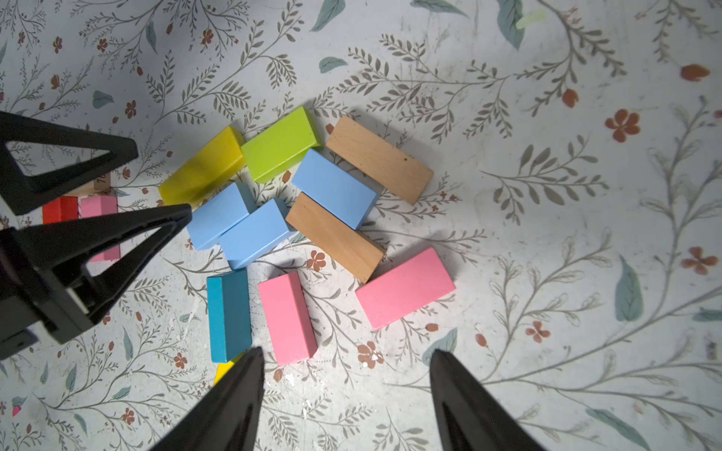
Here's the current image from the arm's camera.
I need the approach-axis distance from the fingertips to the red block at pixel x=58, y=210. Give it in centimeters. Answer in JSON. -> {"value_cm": 17.5}
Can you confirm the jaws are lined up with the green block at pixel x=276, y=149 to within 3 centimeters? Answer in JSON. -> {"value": false}
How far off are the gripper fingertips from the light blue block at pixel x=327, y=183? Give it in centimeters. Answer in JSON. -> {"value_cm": 11.8}
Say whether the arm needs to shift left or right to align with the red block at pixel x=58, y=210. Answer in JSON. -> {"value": "left"}
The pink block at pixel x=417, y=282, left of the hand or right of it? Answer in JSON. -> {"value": "right"}
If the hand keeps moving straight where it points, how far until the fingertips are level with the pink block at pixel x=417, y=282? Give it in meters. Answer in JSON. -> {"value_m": 0.069}
